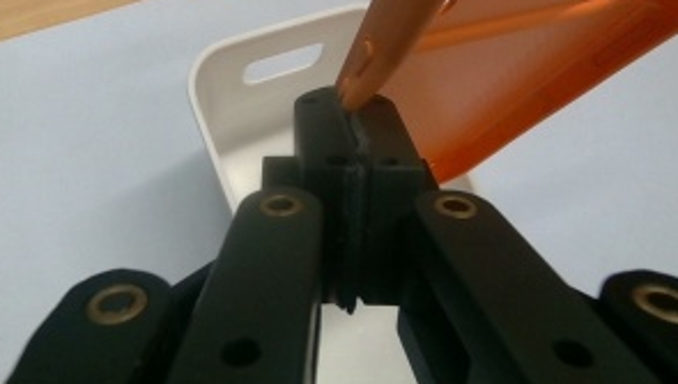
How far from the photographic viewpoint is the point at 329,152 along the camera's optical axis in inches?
3.75

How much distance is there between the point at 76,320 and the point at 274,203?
0.117ft

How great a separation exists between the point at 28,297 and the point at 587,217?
317 mm

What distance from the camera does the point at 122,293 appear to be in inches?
2.56

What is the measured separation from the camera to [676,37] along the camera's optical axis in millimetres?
358

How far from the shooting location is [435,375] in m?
0.079

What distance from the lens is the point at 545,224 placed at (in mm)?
308

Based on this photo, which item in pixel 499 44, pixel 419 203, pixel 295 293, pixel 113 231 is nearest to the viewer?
pixel 295 293

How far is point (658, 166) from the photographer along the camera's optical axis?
33.2cm

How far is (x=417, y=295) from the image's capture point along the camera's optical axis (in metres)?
0.087

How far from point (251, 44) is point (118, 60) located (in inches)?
4.72

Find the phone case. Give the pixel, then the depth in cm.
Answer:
[555, 37], 14.6 cm

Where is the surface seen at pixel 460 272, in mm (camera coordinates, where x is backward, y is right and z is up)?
(-68, 16, -11)

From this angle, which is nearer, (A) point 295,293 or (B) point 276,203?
(A) point 295,293

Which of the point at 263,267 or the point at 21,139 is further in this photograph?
the point at 21,139

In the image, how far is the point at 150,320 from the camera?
6.0cm

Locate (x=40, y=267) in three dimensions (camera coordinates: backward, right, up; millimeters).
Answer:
(-245, -152, -39)

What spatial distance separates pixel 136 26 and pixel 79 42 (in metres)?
0.034
